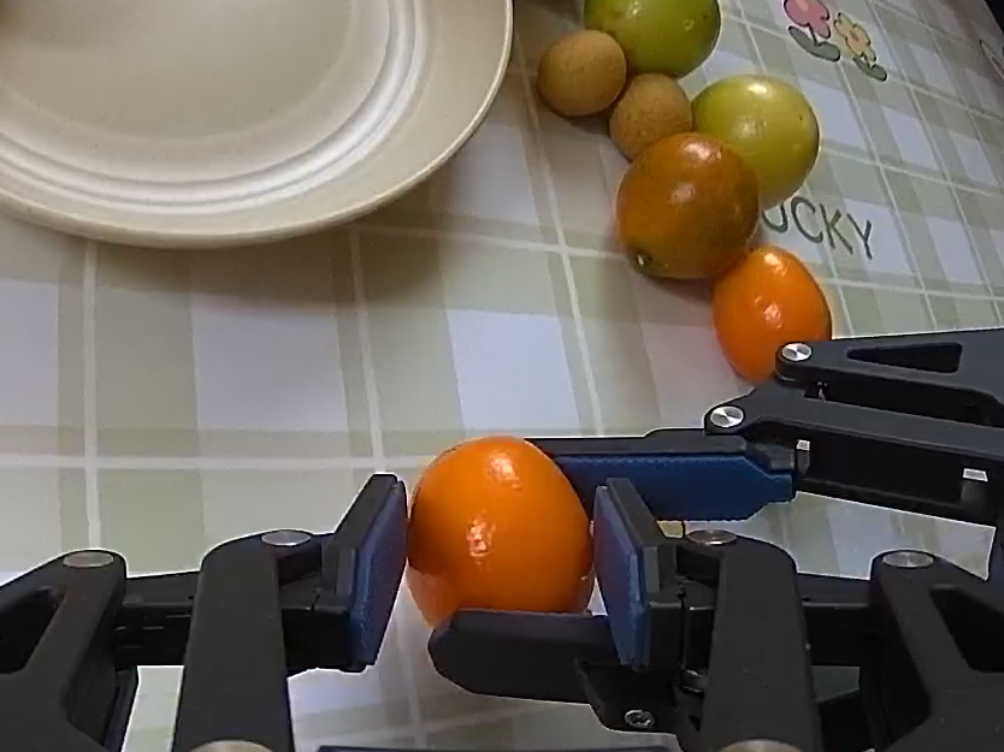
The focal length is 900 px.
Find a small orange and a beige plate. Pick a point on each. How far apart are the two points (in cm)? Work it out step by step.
Small orange: pixel (769, 302), depth ≈ 25.4 cm
Beige plate: pixel (248, 25), depth ≈ 22.5 cm
Offset across the image ≈ 16.3 cm
Depth offset = 25.4 − 22.5 = 2.9 cm
Distance = √(offset across the image² + depth offset²) = √(16.3² + 2.9²) = 16.6 cm
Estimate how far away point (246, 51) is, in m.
0.221
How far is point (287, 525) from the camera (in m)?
0.182
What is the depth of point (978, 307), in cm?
37.9
